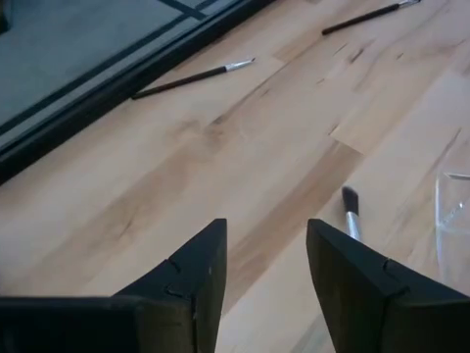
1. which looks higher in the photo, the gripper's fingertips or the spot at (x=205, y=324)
The gripper's fingertips.
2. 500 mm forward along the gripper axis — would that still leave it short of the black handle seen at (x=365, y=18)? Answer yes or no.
No.
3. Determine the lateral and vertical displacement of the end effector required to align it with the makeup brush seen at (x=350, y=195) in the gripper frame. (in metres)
Right: 0.075 m, then down: 0.041 m.
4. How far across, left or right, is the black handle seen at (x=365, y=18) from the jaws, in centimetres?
Right: 14.1 cm.
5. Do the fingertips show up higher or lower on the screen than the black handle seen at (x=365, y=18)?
Lower.
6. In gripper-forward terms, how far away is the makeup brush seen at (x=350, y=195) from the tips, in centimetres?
13.3 cm.
